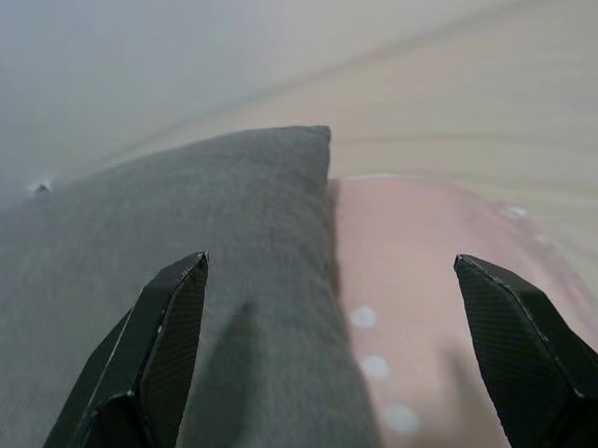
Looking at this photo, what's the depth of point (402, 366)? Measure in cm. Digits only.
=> 18.3
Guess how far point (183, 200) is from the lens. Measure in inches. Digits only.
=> 7.6
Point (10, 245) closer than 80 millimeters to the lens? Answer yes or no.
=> No.
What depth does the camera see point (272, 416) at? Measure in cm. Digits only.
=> 12.6
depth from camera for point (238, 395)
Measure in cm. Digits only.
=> 12.8
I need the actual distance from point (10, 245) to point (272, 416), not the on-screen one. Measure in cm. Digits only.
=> 14.4
